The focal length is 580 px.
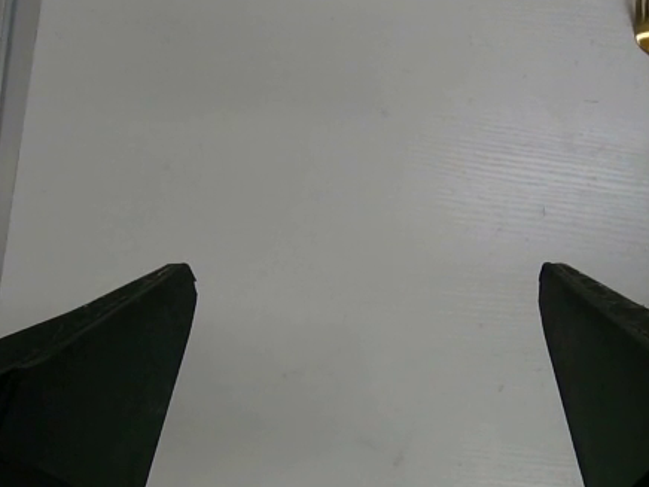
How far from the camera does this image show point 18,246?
419mm

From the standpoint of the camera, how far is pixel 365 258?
1.326 feet

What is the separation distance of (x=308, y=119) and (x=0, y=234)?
231mm

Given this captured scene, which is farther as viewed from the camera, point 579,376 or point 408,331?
point 408,331

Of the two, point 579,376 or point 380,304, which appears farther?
point 380,304

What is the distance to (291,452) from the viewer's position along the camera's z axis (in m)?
0.407

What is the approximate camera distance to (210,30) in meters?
0.412

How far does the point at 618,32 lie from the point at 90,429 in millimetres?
425

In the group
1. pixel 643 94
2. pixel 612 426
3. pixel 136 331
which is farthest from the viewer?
pixel 643 94

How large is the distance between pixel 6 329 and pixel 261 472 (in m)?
0.197

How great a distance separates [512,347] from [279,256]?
0.570 ft

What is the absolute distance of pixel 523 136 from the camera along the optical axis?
15.66 inches

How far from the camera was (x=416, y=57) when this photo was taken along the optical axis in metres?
0.403

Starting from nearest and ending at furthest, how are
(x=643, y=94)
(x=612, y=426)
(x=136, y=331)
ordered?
(x=612, y=426), (x=136, y=331), (x=643, y=94)

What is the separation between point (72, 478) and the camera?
10.1cm

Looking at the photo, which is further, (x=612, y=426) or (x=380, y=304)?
(x=380, y=304)

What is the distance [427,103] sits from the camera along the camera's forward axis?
0.402 m

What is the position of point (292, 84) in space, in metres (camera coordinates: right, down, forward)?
(-0.022, -0.112, 0.408)

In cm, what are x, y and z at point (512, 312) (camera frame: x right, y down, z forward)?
(13.1, 4.8, 39.8)

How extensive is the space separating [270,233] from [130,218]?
0.316 feet

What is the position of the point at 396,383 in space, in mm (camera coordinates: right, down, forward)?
(50, 96, 403)

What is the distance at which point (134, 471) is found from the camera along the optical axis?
0.125m

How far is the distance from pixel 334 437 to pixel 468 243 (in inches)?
6.34
